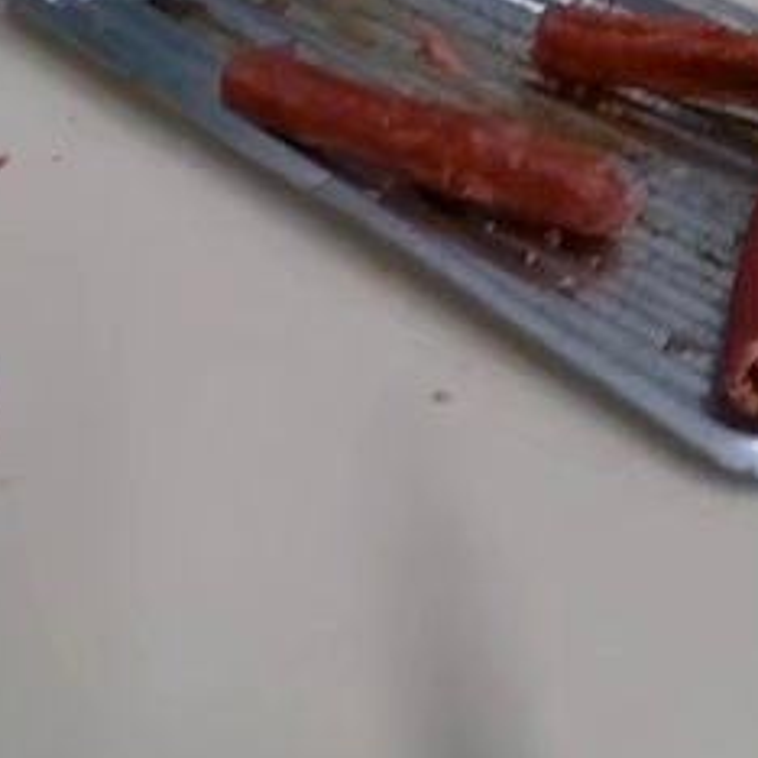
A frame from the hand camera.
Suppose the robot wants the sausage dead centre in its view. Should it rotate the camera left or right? right
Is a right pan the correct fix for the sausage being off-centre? yes
